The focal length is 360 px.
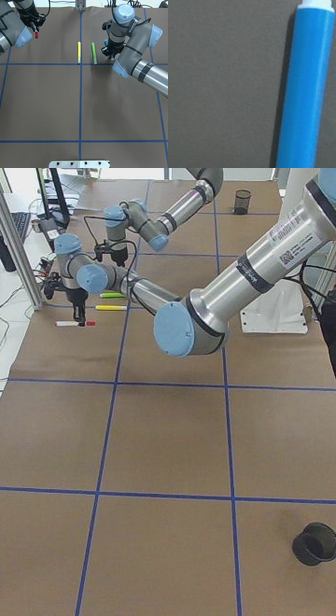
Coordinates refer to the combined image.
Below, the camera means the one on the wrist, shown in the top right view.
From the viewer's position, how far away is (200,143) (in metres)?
0.154

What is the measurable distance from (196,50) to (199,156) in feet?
0.150

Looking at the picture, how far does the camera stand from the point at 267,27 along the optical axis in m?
0.152

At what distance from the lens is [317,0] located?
0.466ft

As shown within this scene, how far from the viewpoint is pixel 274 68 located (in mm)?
153

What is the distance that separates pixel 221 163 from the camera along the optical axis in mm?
154

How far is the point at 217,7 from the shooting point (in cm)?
15.2

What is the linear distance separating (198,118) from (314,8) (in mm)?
67

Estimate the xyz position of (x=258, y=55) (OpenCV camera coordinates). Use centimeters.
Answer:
(0.3, -1.2, 15.2)

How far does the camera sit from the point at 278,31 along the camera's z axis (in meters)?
0.152

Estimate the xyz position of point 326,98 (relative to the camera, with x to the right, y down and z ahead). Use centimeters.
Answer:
(3.2, 0.6, 15.3)

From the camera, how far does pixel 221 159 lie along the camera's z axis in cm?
15.4

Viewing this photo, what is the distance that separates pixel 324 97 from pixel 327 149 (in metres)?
0.022

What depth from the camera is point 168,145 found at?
154 mm

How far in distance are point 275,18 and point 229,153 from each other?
2.41 inches

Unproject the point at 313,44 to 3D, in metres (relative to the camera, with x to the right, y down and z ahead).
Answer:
(0.024, -0.016, 0.140)

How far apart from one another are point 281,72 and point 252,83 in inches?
0.53
